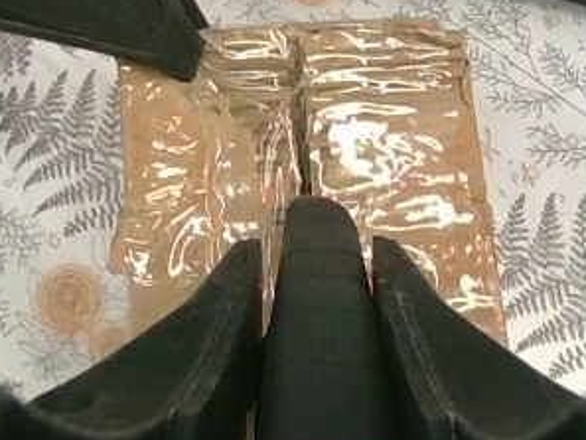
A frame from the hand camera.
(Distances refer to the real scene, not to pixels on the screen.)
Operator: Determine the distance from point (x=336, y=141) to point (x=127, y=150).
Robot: 64 millimetres.
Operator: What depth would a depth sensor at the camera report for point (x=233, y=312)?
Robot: 107 millimetres.
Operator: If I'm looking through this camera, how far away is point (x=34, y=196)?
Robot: 464 millimetres.
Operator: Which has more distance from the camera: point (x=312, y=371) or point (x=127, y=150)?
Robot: Point (x=127, y=150).
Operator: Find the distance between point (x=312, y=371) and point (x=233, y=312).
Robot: 13 millimetres.
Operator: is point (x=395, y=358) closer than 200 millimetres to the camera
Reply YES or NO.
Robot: YES.
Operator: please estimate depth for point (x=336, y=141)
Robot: 230 millimetres.
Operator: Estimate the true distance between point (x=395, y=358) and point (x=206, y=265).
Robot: 134 millimetres.
